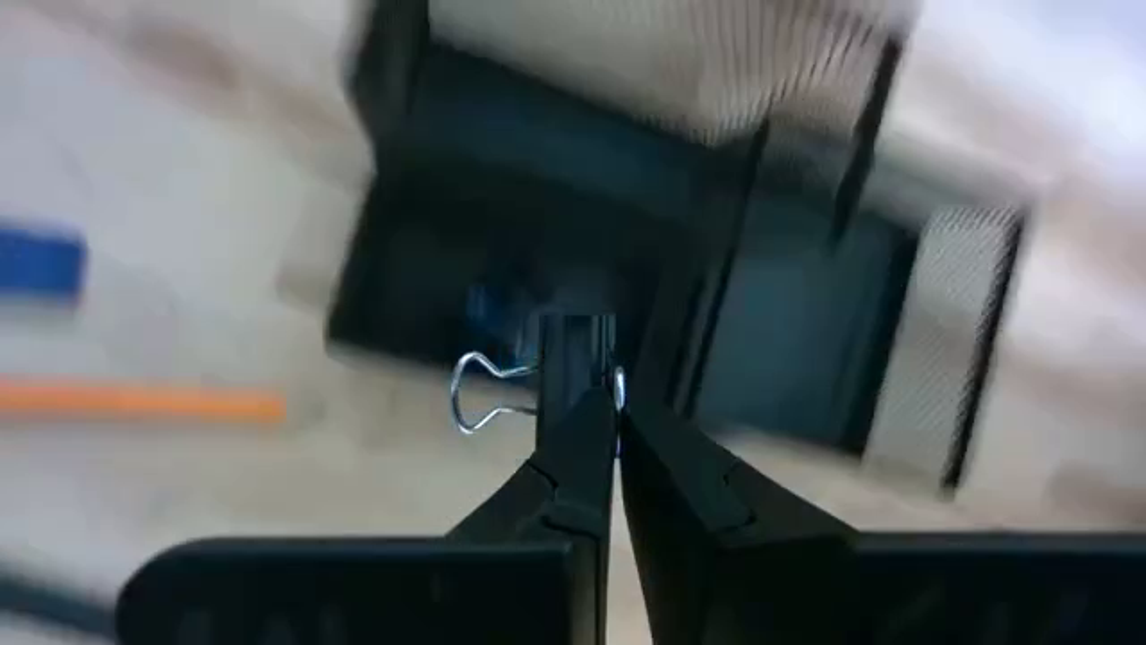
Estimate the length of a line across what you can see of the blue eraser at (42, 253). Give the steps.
Physical size ~ 2.0 cm
Endpoints: (41, 296), (44, 228)
Size in the image = sqrt((44 - 41)**2 + (296 - 228)**2) = 68 px
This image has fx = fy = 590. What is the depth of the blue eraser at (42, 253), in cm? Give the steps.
Depth = focal length * physical size / size in the image = 590 * 2.0 / 68 = 17.4 cm
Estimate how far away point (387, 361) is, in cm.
19.8
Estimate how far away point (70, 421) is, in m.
0.177
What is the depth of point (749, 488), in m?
0.069
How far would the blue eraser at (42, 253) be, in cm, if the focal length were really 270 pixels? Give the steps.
Depth = focal length * physical size / size in the image = 270 * 2.0 / 68 = 7.9 cm
